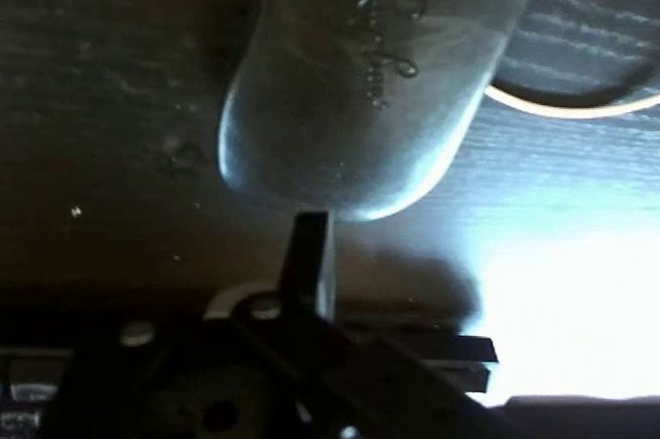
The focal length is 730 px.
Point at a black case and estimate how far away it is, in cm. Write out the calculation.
Pixel: (363, 77)
Endpoints: (253, 30), (480, 99)
Size in the image = sqrt((480 - 253)^2 + (99 - 30)^2) = 237 px
Actual size ≈ 7.4 cm
Distance from the camera = focal length * actual size / size in the image = 730 * 7.4 / 237 = 22.8 cm
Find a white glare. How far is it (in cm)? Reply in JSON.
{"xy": [610, 304], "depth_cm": 36.7}
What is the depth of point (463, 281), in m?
0.338
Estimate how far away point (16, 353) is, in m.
0.289
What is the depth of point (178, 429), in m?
0.112
